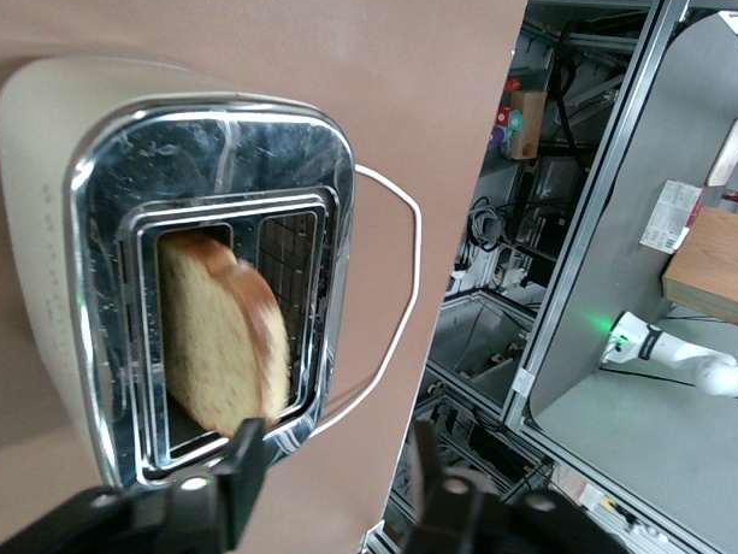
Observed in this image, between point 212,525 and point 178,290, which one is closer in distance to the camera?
point 212,525

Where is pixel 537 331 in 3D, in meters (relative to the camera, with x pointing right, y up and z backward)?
(0.494, -0.161, -1.362)

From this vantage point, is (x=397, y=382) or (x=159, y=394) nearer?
(x=159, y=394)

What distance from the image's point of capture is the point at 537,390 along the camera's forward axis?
1.454 m

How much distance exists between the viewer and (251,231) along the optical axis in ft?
0.785

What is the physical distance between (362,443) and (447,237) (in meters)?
0.372

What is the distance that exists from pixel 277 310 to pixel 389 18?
398 millimetres

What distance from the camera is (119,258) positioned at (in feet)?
0.658

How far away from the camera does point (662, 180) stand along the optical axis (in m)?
1.443

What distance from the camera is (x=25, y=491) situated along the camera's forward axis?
1.337 ft

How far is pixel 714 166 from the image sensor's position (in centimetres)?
186.8

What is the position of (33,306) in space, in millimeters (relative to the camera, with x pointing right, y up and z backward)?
(-223, -20, -307)

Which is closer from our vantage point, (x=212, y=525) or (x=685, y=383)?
(x=212, y=525)

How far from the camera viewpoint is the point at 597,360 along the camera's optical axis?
1866mm

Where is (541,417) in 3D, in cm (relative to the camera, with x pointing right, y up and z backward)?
(59.2, -48.3, -159.5)

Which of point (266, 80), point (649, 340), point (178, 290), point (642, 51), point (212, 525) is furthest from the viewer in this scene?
point (649, 340)

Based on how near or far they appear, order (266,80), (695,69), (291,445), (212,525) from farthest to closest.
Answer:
(695,69) > (266,80) > (291,445) > (212,525)

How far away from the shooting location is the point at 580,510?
0.339ft

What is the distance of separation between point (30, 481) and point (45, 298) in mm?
256

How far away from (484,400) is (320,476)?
101.2cm

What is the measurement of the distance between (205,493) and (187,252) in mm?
126

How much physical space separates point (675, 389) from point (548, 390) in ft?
2.369

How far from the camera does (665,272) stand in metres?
2.111
